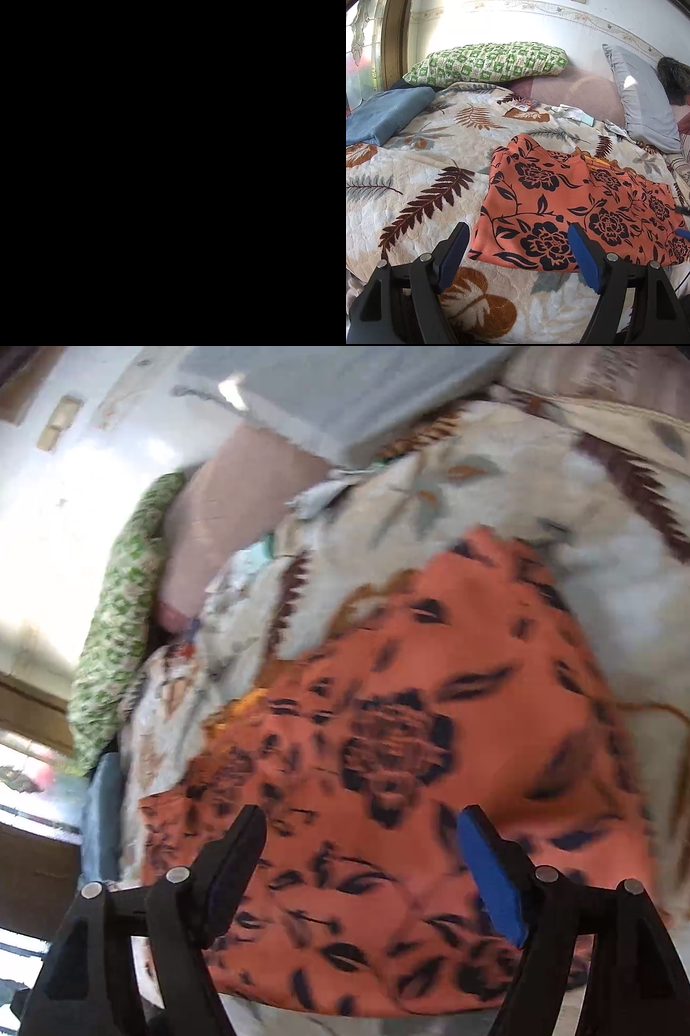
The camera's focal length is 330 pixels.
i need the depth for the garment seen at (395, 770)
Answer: Roughly 6.4 inches.
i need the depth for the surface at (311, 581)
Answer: Roughly 14.2 inches.
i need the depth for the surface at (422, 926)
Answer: Roughly 4.7 inches.
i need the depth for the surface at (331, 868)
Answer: Roughly 6.3 inches.
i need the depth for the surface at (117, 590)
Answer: Roughly 19.9 inches.
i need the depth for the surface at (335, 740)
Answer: Roughly 7.9 inches.
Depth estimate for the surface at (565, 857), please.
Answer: I'd say 3.6 inches.
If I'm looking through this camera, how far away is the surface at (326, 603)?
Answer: 12.8 inches or so.
